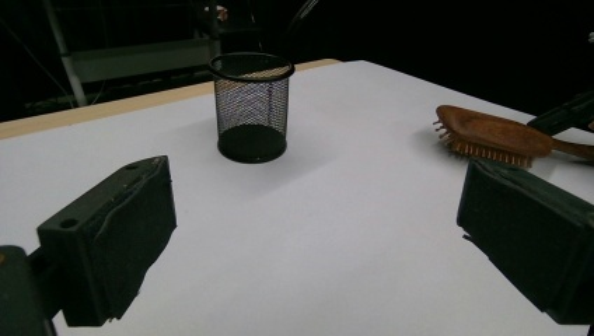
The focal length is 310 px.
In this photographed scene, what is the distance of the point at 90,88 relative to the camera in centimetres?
176.5

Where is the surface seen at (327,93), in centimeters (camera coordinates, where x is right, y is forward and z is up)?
(5.3, 53.0, 13.1)

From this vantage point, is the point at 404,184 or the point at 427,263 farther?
the point at 404,184

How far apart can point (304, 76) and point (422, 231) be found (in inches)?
16.08

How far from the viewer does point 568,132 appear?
45.9cm

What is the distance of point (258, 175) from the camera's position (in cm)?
32.4

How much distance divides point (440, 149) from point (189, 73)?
7.043 feet

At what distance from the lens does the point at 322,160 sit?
358 millimetres

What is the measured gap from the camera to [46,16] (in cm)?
125.7

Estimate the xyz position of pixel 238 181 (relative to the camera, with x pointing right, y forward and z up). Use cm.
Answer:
(-6.0, 31.5, -1.4)

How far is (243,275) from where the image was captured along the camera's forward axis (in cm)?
22.5

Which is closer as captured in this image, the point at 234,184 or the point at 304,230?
the point at 304,230

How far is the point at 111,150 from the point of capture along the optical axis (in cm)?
34.2

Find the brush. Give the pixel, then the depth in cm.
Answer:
(491, 132), 35.7 cm

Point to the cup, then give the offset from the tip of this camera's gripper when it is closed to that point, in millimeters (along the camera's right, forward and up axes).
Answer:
[252, 105], offset (-53, 190, 64)

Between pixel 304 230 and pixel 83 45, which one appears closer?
pixel 304 230

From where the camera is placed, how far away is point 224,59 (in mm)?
336

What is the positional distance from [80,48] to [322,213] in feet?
5.556

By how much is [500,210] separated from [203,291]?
193 millimetres
